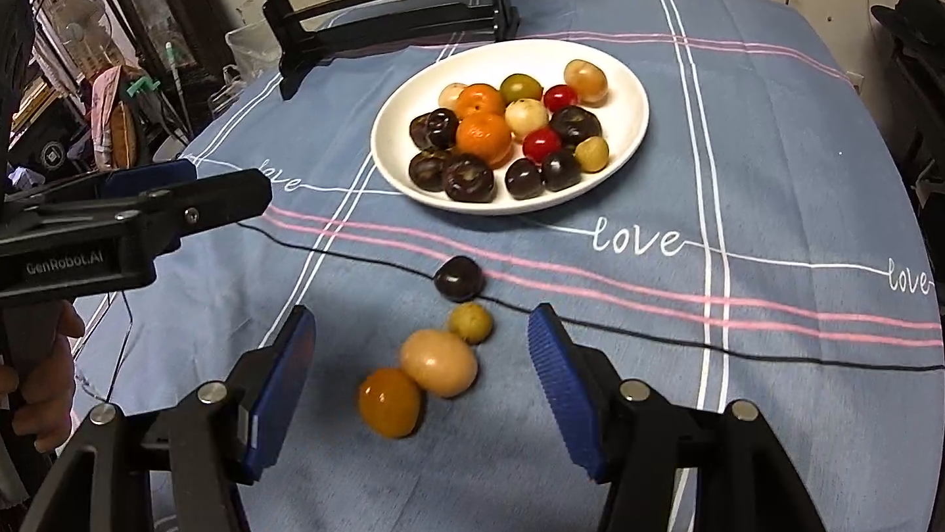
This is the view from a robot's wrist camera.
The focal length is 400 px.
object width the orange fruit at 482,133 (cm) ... 4.5
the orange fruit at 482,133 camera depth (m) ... 0.320
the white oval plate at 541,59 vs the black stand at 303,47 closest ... white oval plate
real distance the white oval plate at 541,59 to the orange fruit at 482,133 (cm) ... 15.9
